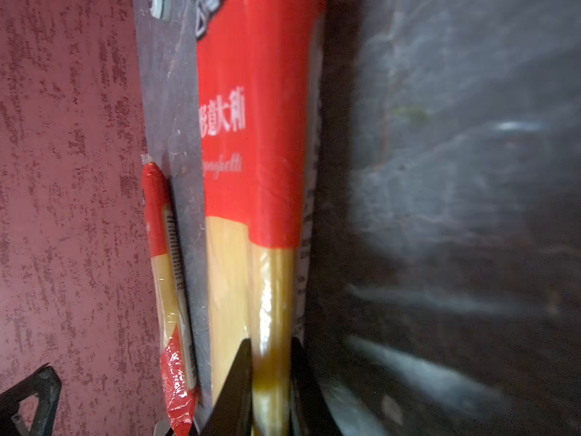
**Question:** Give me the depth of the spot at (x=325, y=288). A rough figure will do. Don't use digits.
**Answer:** four inches

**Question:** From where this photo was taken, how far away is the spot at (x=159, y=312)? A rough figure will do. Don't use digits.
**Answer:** eleven inches

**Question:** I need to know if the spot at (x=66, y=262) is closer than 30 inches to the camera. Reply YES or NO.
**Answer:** YES

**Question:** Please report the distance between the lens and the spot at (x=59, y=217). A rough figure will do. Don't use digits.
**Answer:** sixteen inches

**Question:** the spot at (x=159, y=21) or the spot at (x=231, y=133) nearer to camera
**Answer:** the spot at (x=231, y=133)

